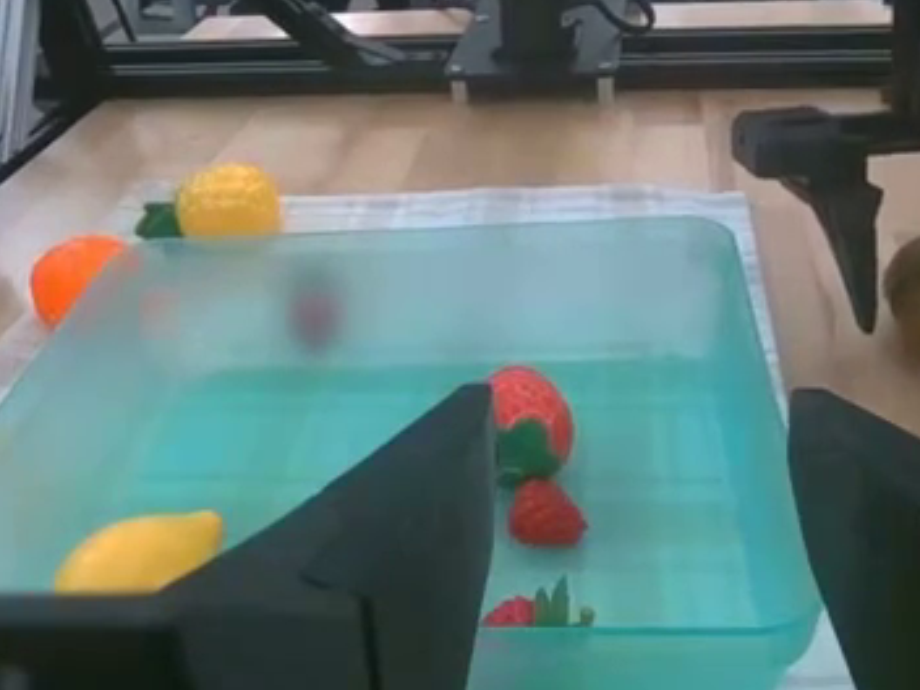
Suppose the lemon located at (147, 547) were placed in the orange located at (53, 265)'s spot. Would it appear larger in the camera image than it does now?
no
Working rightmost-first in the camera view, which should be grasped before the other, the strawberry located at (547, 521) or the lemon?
the strawberry
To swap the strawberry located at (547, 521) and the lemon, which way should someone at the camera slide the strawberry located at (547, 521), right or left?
left
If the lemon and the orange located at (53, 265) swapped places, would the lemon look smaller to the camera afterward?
yes
